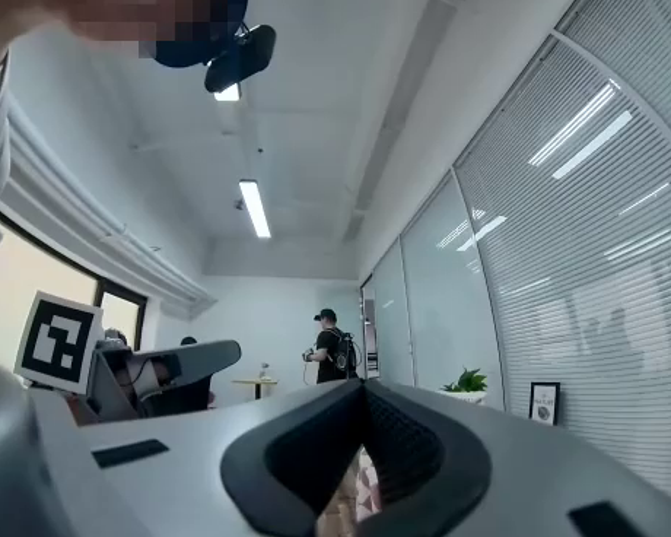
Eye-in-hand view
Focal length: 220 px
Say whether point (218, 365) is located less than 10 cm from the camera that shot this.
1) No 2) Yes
1) No

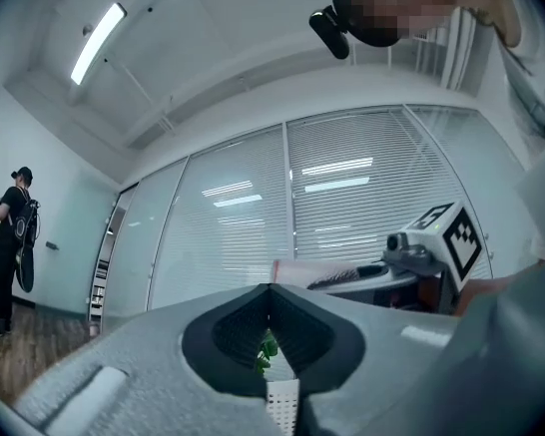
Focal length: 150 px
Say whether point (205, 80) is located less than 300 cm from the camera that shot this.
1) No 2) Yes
2) Yes

